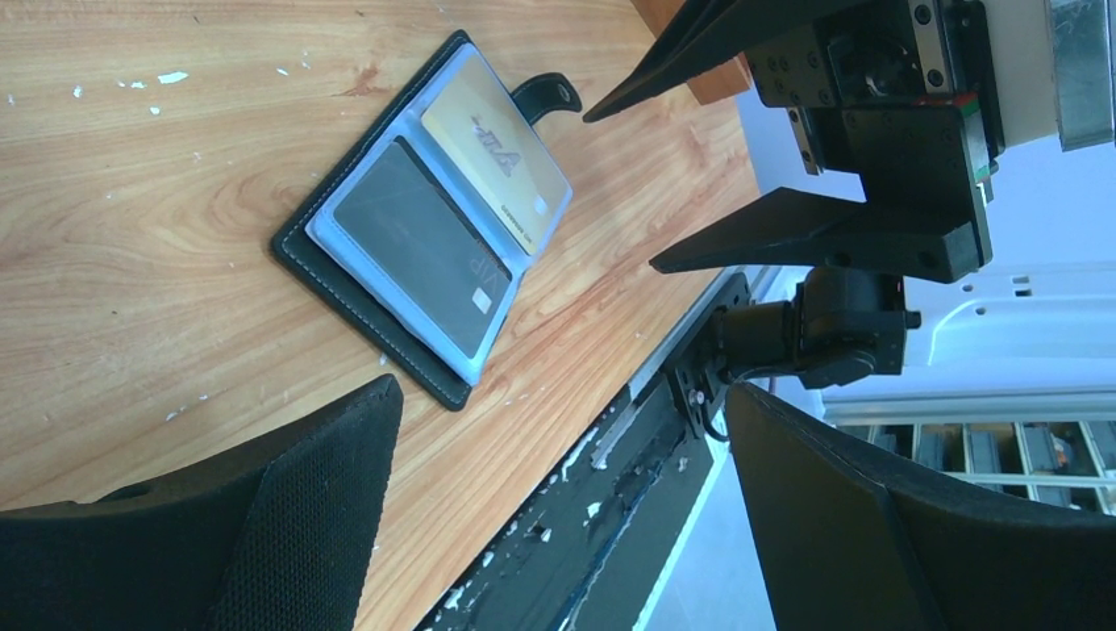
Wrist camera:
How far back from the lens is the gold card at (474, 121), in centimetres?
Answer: The camera is 26.2 centimetres from the gold card at (474, 121).
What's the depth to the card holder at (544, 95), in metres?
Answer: It's 0.305 metres away.
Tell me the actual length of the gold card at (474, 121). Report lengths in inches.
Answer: I make the gold card at (474, 121) about 3.3 inches.
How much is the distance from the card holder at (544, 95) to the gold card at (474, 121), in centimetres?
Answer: About 6.0 centimetres.
